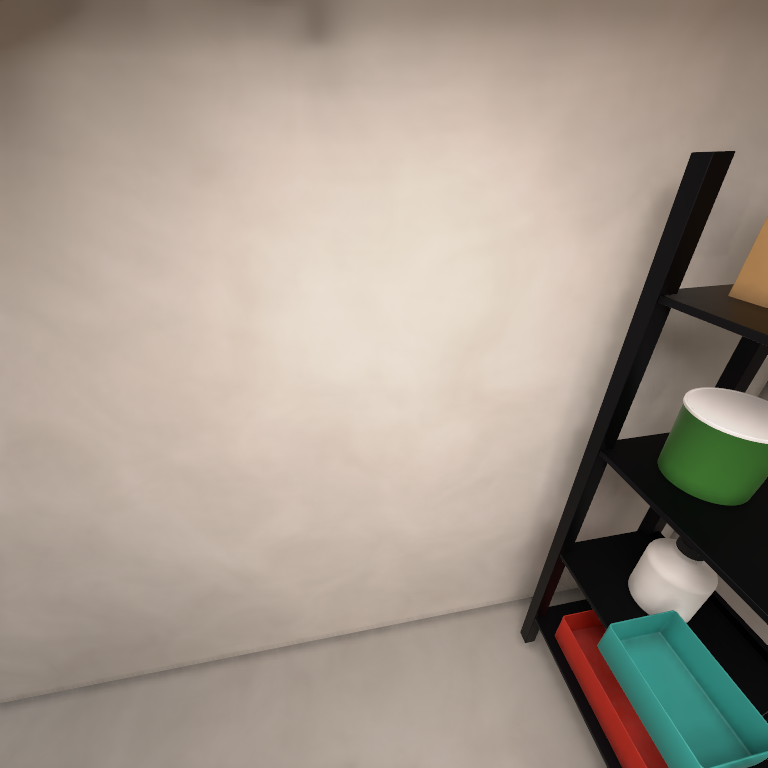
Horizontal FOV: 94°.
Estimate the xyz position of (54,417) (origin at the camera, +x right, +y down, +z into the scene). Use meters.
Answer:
(-0.869, 0.088, 0.946)

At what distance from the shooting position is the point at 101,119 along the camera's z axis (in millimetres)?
663

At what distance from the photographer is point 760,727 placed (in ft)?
2.825

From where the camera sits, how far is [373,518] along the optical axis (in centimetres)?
137.1

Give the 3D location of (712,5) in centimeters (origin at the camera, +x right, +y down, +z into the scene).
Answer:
(66.8, -77.0, 72.9)

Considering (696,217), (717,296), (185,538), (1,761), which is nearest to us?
(696,217)

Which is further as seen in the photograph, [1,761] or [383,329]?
[1,761]

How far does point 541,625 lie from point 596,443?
1015 millimetres

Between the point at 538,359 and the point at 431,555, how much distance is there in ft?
3.204

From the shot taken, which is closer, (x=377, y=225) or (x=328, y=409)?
(x=377, y=225)

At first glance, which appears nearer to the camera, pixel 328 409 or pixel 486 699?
pixel 328 409

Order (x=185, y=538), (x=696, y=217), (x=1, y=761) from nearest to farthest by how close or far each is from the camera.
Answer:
(x=696, y=217) < (x=185, y=538) < (x=1, y=761)

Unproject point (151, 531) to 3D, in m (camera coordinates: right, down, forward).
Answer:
(-0.787, 0.499, 1.213)

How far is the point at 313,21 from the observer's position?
25.33 inches

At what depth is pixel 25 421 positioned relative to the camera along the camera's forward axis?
938 millimetres

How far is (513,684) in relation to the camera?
1.601 m

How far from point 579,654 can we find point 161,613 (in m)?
1.659

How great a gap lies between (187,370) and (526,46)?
3.433ft

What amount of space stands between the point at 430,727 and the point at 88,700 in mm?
1507

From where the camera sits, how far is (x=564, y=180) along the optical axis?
85.5 cm

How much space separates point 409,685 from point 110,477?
1.518m

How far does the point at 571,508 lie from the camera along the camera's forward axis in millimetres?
1254

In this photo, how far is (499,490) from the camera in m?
1.412
